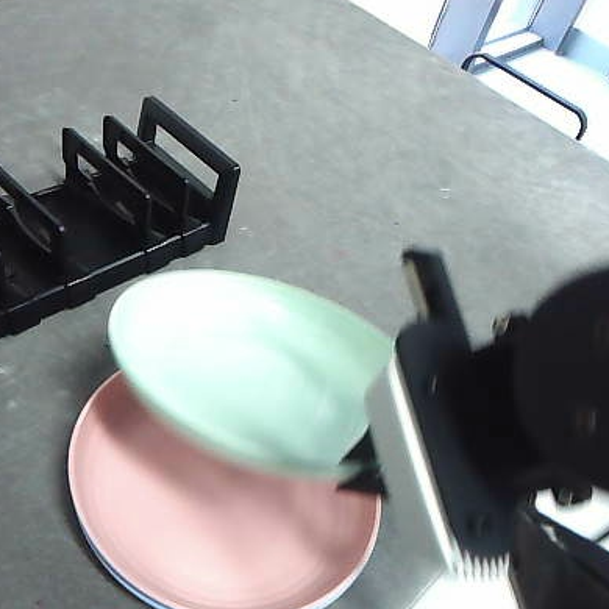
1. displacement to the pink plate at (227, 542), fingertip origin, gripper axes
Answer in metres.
0.016m to the left, then 0.192m down, then 0.275m forward
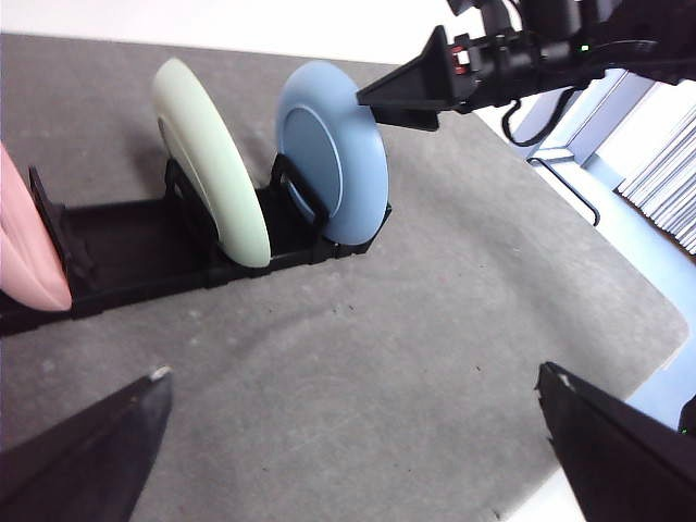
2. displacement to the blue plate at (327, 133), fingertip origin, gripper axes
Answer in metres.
0.029m to the left, then 0.020m up, then 0.384m forward
